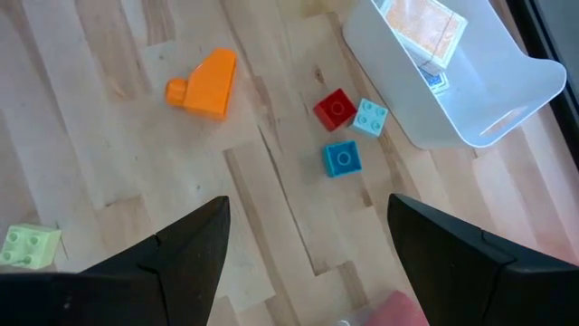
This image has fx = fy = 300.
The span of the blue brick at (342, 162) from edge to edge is 0.04 m.
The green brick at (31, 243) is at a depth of 0.25 m.
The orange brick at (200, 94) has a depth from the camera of 0.27 m.
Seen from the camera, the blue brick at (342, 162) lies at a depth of 0.30 m.
